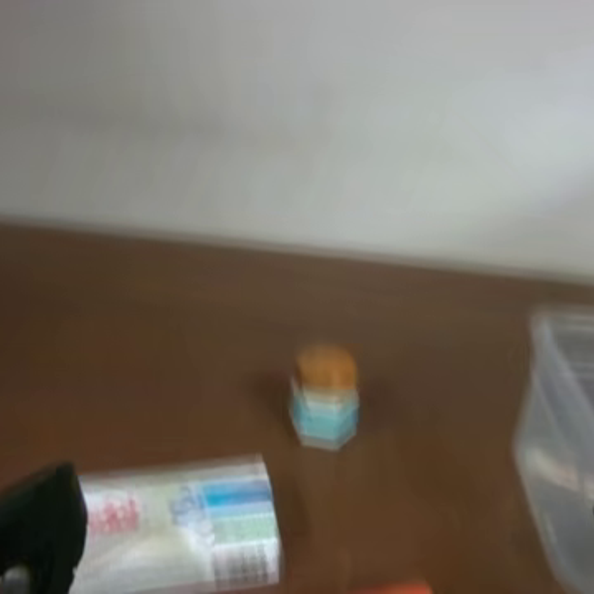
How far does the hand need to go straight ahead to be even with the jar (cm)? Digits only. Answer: 20.6
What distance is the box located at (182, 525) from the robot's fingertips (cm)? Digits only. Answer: 20.2
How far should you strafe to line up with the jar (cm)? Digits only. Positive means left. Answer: +1.5
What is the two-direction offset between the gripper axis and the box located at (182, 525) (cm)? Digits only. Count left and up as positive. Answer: [+8.2, -14.4]
